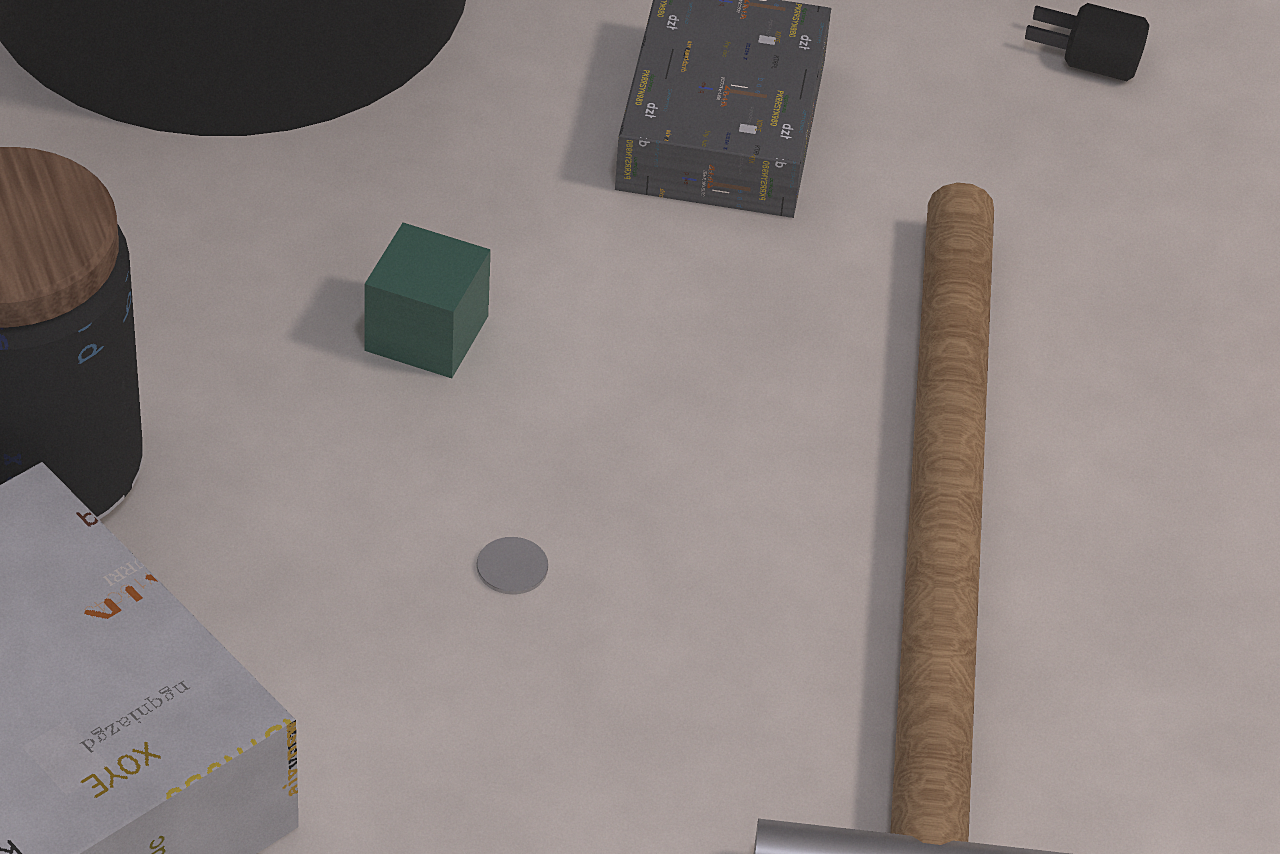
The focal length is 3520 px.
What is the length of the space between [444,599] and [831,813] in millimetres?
154

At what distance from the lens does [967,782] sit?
3.701ft

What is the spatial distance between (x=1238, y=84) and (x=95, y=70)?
448mm

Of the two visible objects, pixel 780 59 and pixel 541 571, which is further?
pixel 780 59

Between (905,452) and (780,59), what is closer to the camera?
(905,452)

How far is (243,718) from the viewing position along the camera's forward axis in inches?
42.56

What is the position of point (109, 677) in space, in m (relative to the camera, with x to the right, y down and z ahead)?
(-0.164, 0.078, 1.089)

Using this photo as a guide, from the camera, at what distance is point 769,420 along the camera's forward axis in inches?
49.47

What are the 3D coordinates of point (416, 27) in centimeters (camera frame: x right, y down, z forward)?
(-8.6, -15.4, 135.1)

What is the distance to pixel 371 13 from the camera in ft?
4.337

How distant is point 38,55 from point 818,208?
303mm

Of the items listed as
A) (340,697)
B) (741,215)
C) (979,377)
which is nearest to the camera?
(340,697)

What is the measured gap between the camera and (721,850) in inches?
44.41

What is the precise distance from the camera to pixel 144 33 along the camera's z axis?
4.277ft

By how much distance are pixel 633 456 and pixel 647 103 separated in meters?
0.156

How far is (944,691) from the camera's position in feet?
3.756

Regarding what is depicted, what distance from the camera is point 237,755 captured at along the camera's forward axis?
42.21 inches
